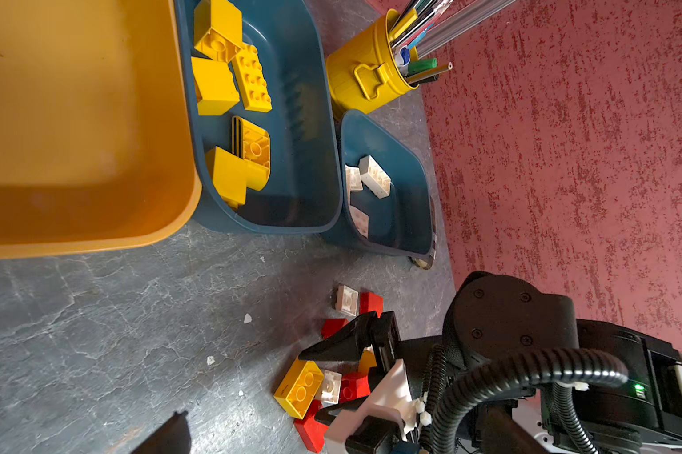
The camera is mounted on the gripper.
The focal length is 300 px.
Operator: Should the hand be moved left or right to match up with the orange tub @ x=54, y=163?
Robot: Left for the orange tub @ x=54, y=163.
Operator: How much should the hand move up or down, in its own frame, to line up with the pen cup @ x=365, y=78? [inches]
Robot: You'd move 4.2 in up.
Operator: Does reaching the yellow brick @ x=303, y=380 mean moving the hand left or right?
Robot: Going by the photo, left.
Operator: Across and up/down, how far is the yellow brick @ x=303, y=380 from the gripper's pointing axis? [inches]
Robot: Shift 1.3 in left and 6.3 in down.
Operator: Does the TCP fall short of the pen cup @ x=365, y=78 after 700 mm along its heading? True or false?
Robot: False.
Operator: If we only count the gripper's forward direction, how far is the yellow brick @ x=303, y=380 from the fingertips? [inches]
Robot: 6.5 in forward.
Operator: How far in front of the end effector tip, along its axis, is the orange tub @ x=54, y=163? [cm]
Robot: Close to 14.1 cm.
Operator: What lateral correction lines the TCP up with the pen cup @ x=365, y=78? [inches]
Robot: For the pen cup @ x=365, y=78: 1.6 in right.
